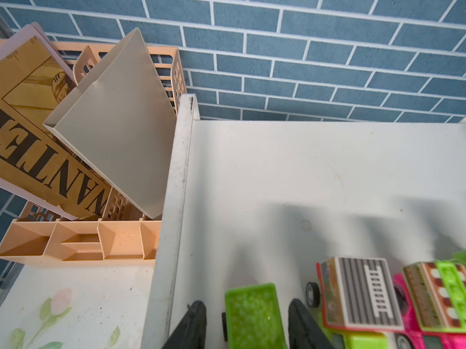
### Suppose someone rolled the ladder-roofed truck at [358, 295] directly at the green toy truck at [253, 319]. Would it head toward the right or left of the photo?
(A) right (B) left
B

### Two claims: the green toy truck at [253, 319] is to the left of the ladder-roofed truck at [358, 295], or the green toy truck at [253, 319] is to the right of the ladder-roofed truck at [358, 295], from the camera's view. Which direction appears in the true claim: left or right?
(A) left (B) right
A

